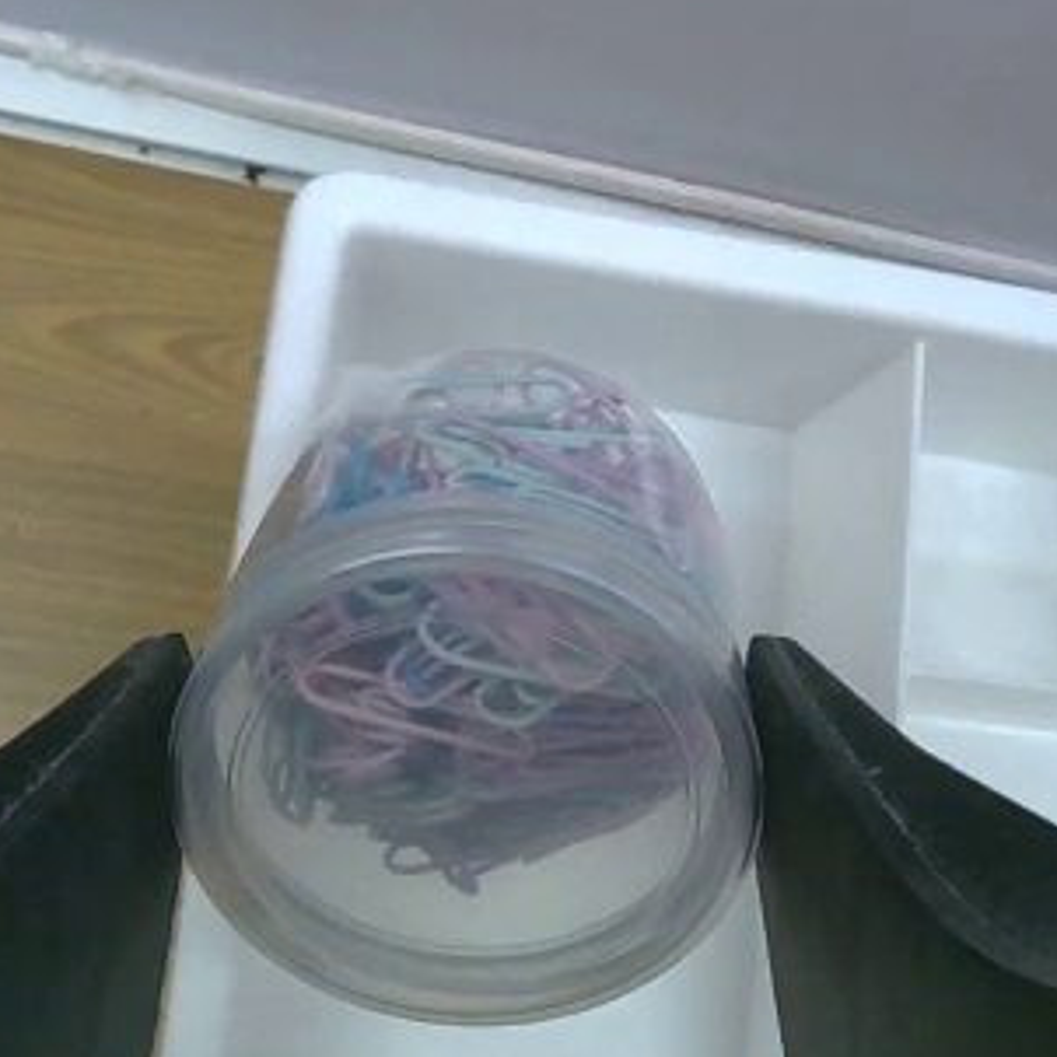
Input: what is distance between the organiser at pixel (855, 519) and the clip jar at pixel (467, 659)
Write numbers in words.
Output: eleven centimetres
Input: The organiser at pixel (855, 519) — depth? Write numbers in words.
Output: twenty-three centimetres
Input: Tell me if the clip jar at pixel (467, 659) is wider than 4 centimetres. (Y/N)
Output: Y
Input: Give me the range from the camera to the clip jar at pixel (467, 659). Write numbers in words.
Output: fourteen centimetres
